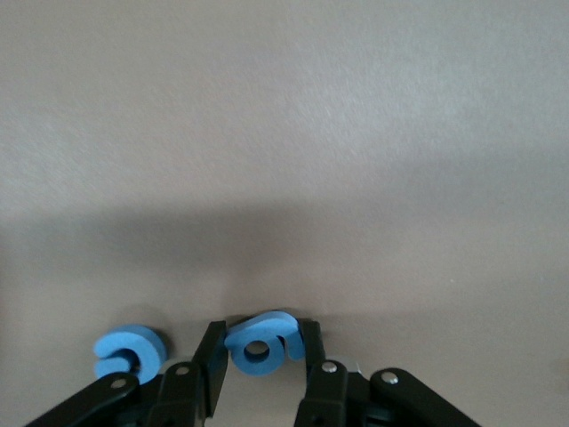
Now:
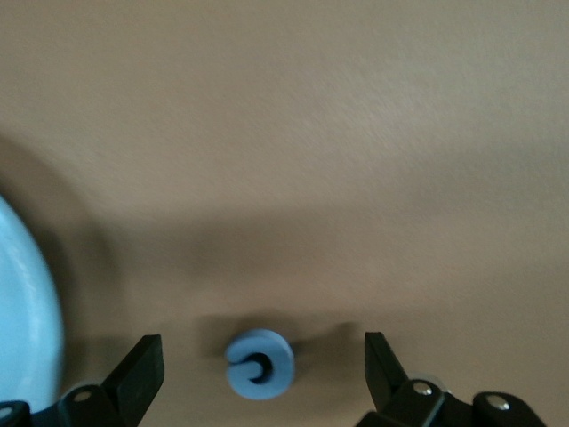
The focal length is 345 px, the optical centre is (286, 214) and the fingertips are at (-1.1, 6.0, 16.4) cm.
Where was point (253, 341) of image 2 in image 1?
[121, 337]
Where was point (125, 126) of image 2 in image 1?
out of view
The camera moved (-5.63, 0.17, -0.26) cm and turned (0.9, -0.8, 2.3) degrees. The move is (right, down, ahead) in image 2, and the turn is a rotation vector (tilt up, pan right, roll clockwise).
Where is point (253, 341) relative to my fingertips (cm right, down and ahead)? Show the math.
Match in image 1: (121, 337)
Lens distortion: small
Without the rotation = (121, 337) rotated by (-0.9, 0.8, -2.3) degrees = (131, 349)
Parallax in x = 131 - 253 = -122 px
Pixels from centre = 131 - 286 = -155 px
Depth = (focal length × move right - pixels from centre × move ahead) / parallax = (345 × (-5.63) - (-155) × (-0.26)) / (-122) = (-1942.35 - 40.3) / (-122) = -1982.65 / (-122) = 16.3 cm
Right of the camera = (x - centre x) × depth / focal length = (253 - 286) × 16.3 / 345 = -1.6 cm
Down from the camera = (y - centre y) × depth / focal length = (341 - 214) × 16.3 / 345 = 6.0 cm
From the fingertips = (right, down, depth) - fingertips = (-1.6, 6.0, 16.3) - (-1.1, 6.0, 16.4) = (-0.5, 0.0, -0.1) cm
Is that point where the fingertips would close? yes
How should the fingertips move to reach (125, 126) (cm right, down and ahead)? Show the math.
Match in image 1: out of view, so can't triangulate
Depth ≈ 15.5 cm
Right of the camera = (x - centre x) × depth / focal length = (125 - 286) × 15.5 / 345 = -7.2 cm
Down from the camera = (y - centre y) × depth / focal length = (126 - 214) × 15.5 / 345 = -4.0 cm
From the fingertips = (right, down, depth) - fingertips = (-7.2, -4.0, 15.5) - (-1.1, 6.0, 16.4) = (-6.1, -10.0, -0.9) cm
Is that point where the fingertips would close? no
